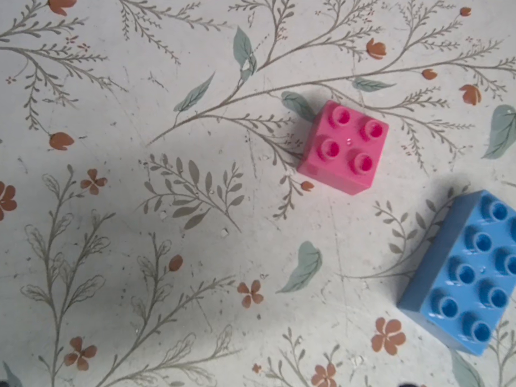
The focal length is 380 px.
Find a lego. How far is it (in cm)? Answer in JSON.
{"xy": [345, 143], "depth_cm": 17.5}
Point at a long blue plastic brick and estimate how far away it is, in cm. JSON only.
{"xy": [472, 267], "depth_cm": 16.4}
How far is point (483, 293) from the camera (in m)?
0.164
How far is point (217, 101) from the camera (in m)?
0.198
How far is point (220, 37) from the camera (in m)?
0.204
